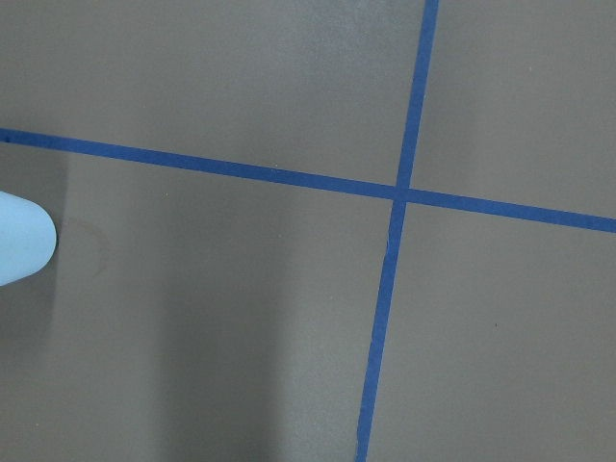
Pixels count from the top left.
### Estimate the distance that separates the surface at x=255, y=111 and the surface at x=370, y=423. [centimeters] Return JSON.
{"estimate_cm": 24.7}

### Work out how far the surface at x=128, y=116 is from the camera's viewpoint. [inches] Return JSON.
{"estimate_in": 12.9}

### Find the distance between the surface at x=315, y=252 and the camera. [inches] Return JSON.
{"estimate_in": 12.9}

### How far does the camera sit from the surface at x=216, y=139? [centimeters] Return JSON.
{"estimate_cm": 32.7}

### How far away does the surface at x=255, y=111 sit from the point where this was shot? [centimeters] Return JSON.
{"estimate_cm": 32.6}

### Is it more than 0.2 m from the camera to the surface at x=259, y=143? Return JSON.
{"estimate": true}

